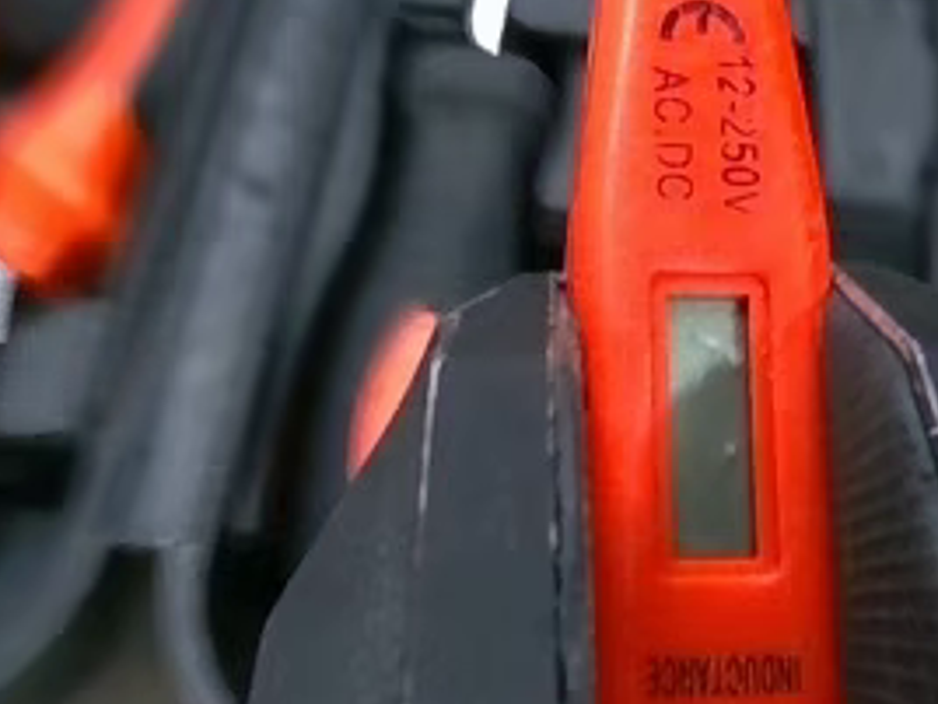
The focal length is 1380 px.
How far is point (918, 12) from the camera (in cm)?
20.8
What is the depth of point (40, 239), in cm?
18.4
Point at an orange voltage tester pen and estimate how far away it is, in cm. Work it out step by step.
Location: (698, 243)
Opposite edges: (587, 366), (822, 361)
Apparent span = √((822 - 587)² + (366 - 361)²) = 235 px
Real span ≈ 1.5 cm
Depth = focal length × real span / apparent span = 1380 × 1.5 / 235 = 8.8 cm
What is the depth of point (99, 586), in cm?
17.2
